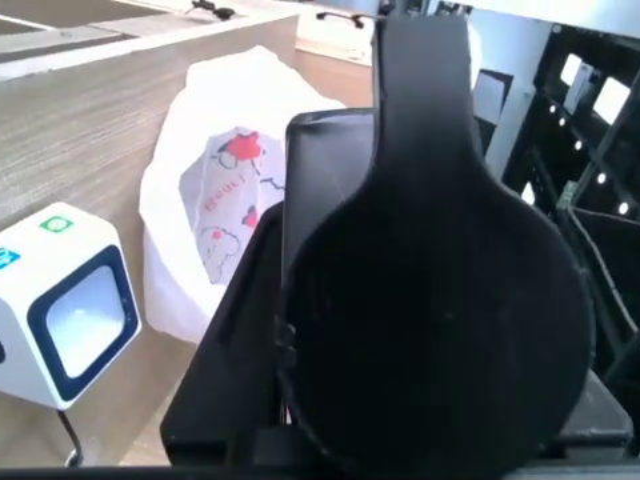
1. Depth-wise, the scanner at pixel (50, 320) or point (198, 216): which comes first?
The scanner at pixel (50, 320).
2. Camera distance of point (160, 292)?
48.0 cm.
3. How far away from the viewer does point (139, 71) sit?
38.8 cm.
4. distance from camera to point (66, 380)?
30.5 cm.
5. How far into the scene is point (50, 196), counting from the camera?
33.3 cm.
6. Depth of point (46, 315) from the viewer?
27.9 cm.
7. How far is point (66, 380) from the scanner at pixel (50, 320)?
5.1 cm.
